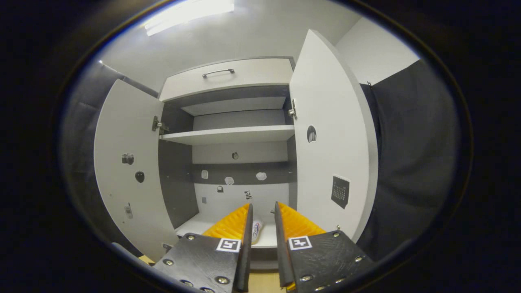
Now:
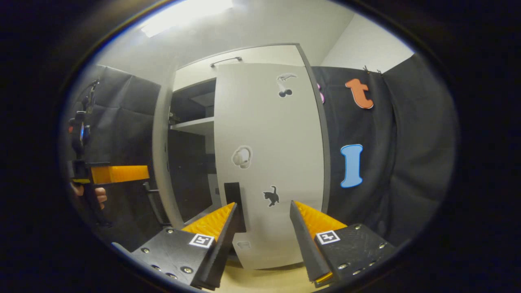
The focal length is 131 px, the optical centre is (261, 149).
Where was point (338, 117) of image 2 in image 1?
hidden
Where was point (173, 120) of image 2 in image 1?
[162, 130]
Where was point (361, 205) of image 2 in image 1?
hidden
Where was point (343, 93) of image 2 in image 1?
hidden
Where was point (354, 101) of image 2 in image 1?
hidden
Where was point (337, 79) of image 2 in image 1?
hidden
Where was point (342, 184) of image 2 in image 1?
hidden
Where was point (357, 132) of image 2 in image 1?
hidden
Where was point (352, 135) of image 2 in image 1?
hidden
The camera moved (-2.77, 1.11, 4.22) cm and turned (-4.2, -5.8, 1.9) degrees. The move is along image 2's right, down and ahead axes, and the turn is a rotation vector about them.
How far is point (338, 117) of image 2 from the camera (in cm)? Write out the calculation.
In image 1: hidden, so can't triangulate
Depth ≈ 67.8 cm
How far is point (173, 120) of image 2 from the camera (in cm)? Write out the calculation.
In image 1: (162, 130)
Lens distortion: too large to triangulate
Depth ≈ 34.8 cm
